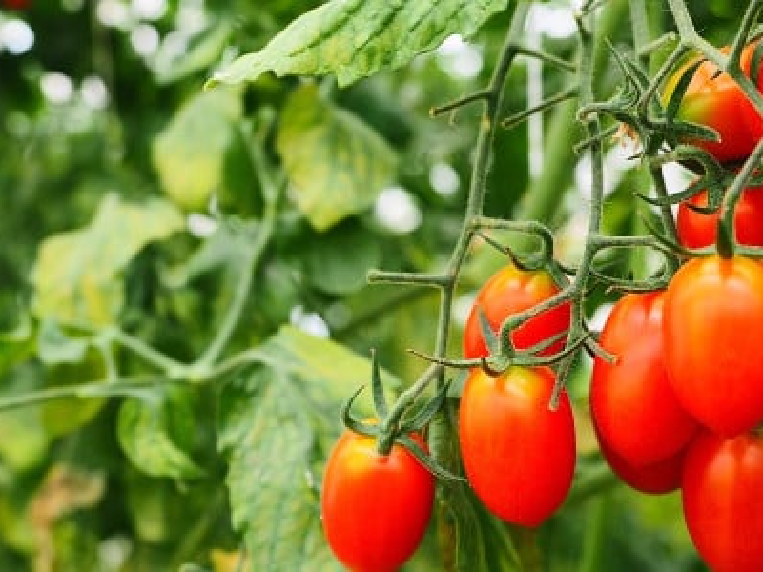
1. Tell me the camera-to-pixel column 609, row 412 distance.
roughly 50 centimeters
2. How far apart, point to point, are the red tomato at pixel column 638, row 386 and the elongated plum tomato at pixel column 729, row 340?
roughly 4 centimeters
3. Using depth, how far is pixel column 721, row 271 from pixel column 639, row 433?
roughly 5 centimeters
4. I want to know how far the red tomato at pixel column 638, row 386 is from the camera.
roughly 49 centimeters
